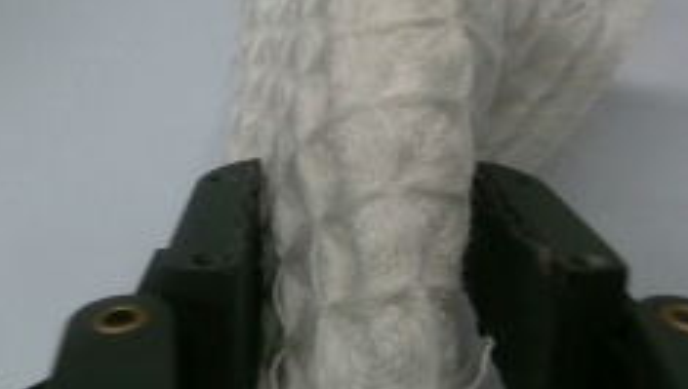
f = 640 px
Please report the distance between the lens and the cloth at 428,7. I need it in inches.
approx. 3.4 in
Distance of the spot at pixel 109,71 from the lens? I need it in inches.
approx. 7.8 in
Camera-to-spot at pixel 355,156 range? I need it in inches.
approx. 3.2 in
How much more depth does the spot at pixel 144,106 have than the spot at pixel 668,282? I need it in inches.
approx. 2.5 in
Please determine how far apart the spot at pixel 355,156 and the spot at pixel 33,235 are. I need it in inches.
approx. 4.8 in
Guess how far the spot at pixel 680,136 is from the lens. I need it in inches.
approx. 5.4 in
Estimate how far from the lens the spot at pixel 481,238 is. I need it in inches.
approx. 3.6 in
